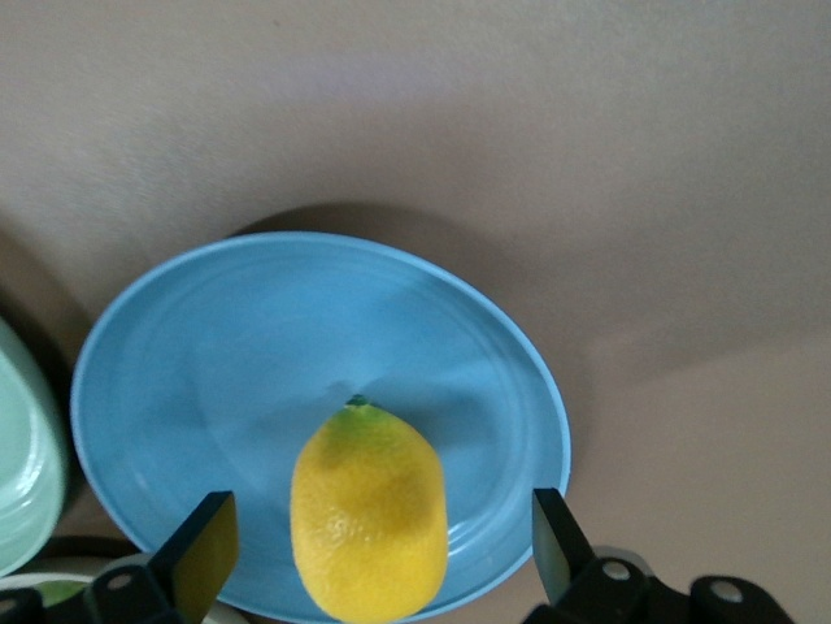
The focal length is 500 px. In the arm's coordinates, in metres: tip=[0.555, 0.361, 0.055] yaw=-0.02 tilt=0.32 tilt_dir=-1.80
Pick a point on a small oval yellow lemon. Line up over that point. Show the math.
Small oval yellow lemon: pixel (368, 510)
Where the gripper would land: (396, 428)
Offset right in the picture ≈ -0.008 m
Offset up in the picture ≈ -0.017 m
Picture right, in the arm's axes = (cos(yaw), sin(yaw)) = (cos(-0.02), sin(-0.02)) = (1.000, -0.020)
Picture up, in the arm's axes = (-sin(yaw), cos(yaw)) = (0.020, 1.000)
Move = offset right × picture right + offset up × picture up = -0.008 × (1.000, -0.020) + (-0.017) × (0.020, 1.000) = (-0.008, -0.017) m
Target = tip + move = (0.555, 0.361) + (-0.008, -0.017) = (0.547, 0.344) m
Distance to move = √((-0.008)² + (-0.017)²) = 0.019 m
Lined up before the move (within 0.02 m)? 0.019 < 0.02, so yes
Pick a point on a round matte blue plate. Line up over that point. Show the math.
Round matte blue plate: pixel (196, 351)
Where the gripper would land: (396, 428)
Offset right in the picture ≈ -0.083 m
Offset up in the picture ≈ 0.022 m
Picture right, in the arm's axes = (cos(yaw), sin(yaw)) = (cos(-0.02), sin(-0.02)) = (1.000, -0.020)
Picture up, in the arm's axes = (-sin(yaw), cos(yaw)) = (0.020, 1.000)
Move = offset right × picture right + offset up × picture up = -0.083 × (1.000, -0.020) + 0.022 × (0.020, 1.000) = (-0.083, 0.024) m
Target = tip + move = (0.555, 0.361) + (-0.083, 0.024) = (0.472, 0.385) m
Distance to move = √((-0.083)² + 0.024²) = 0.086 m
Lined up before the move (within 0.02 m)? 0.086 ≥ 0.02, so no
